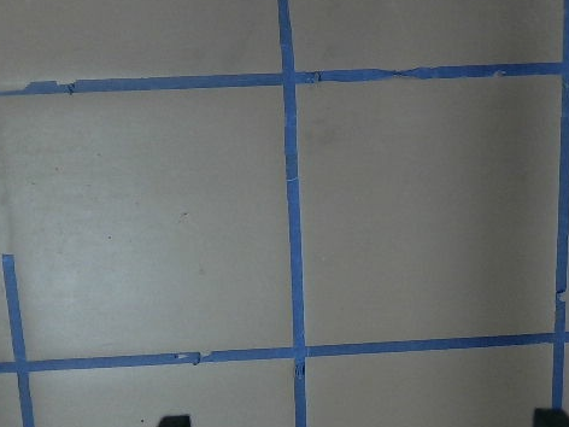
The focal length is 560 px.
What's the distance to point x=189, y=169 from the camera position, in m? No need to be exact. Leave out the unit. 0.48
What's the distance to point x=312, y=12 from the camera position, in m? No need to be exact. Leave out the unit. 0.46
What's the distance to point x=388, y=335 from the camera position, in m? No need to be exact. Leave out the unit. 0.50
What's the distance to point x=53, y=329 from the camera position, in m? No need to be exact. Leave out the unit. 0.50
What's the distance to point x=269, y=238 from the camera position, in m? No need to be exact. Leave out the unit. 0.49
What's the distance to point x=441, y=367 from the camera position, in m? No need to be exact. Leave out the unit. 0.50
camera to point x=499, y=19 distance pls
Measure in m. No need to be exact. Leave out the unit. 0.46
Can you measure point x=269, y=238 to point x=312, y=12, in m? No need to be exact. Leave out the unit. 0.19
